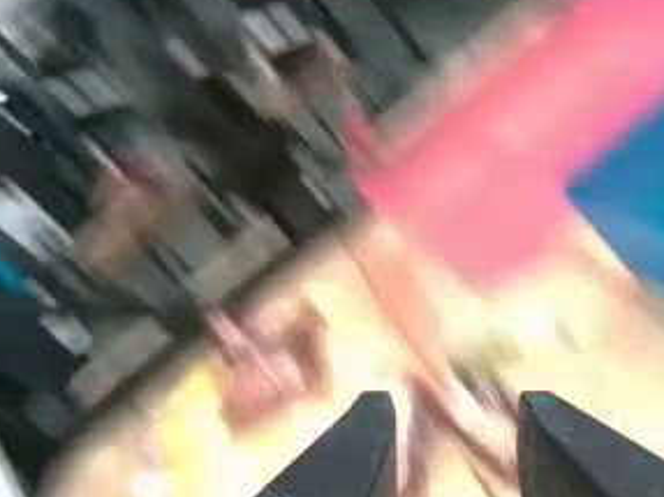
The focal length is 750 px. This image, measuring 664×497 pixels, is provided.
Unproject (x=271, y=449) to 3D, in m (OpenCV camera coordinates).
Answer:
(-0.040, 0.137, 0.509)

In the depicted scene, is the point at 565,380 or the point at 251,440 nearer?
the point at 565,380

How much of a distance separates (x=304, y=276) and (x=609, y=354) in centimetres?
40.6

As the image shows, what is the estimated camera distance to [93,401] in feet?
2.683

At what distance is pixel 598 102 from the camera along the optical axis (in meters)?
0.582

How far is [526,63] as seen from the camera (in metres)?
0.640

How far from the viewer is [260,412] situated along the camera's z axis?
0.563 metres

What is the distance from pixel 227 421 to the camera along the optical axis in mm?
588

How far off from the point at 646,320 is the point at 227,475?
30.7 centimetres

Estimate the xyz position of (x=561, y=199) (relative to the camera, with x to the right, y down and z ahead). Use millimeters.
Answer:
(156, -33, 503)

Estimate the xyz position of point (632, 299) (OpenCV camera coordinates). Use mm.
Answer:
(155, 26, 375)

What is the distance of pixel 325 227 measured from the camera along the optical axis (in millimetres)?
756

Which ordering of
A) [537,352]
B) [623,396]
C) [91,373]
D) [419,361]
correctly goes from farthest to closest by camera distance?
1. [91,373]
2. [419,361]
3. [537,352]
4. [623,396]

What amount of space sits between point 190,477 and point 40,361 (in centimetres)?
34.3

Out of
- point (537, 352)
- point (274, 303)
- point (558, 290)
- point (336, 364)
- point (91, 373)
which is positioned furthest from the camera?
point (91, 373)

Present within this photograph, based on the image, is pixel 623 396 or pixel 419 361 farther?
pixel 419 361

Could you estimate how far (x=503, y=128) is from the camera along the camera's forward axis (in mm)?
650

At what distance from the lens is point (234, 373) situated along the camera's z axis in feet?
2.130

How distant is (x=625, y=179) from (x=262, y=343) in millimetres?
361

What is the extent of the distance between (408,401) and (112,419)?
0.457 meters

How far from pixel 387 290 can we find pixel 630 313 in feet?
0.782

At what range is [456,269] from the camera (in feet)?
1.741

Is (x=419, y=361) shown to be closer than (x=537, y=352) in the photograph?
No
